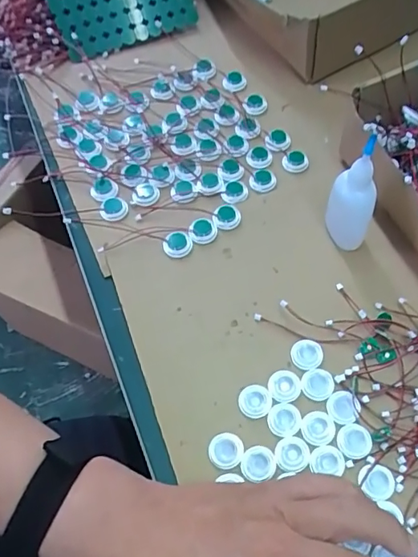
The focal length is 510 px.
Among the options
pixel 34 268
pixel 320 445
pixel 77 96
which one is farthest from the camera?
pixel 34 268

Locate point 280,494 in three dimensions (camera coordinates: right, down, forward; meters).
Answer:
(0.040, 0.122, 0.280)

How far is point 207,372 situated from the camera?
14.37 inches

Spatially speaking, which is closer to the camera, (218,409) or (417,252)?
(218,409)

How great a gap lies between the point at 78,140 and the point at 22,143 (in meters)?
1.264

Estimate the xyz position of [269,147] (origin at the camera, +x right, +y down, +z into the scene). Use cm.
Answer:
(5.6, -11.8, 46.2)

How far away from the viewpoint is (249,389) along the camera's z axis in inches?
13.85

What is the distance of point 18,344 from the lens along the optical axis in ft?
3.921

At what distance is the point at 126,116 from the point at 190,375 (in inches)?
10.40

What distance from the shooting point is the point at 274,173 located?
1.491 ft

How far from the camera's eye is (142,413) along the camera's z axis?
0.357m

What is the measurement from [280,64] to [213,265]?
234mm

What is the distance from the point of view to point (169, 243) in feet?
1.356

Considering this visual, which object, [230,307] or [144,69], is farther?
[144,69]

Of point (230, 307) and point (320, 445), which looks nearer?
point (320, 445)

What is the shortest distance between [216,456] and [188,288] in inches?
5.06

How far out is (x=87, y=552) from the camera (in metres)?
0.264

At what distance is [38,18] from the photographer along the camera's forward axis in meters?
0.527

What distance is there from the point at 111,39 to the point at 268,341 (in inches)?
14.26

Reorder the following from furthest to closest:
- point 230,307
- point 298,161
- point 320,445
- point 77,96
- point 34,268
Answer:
1. point 34,268
2. point 77,96
3. point 298,161
4. point 230,307
5. point 320,445

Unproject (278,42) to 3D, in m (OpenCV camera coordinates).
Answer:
(0.067, -0.222, 0.486)

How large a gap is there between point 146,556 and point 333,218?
261mm

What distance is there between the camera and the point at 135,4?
535 millimetres
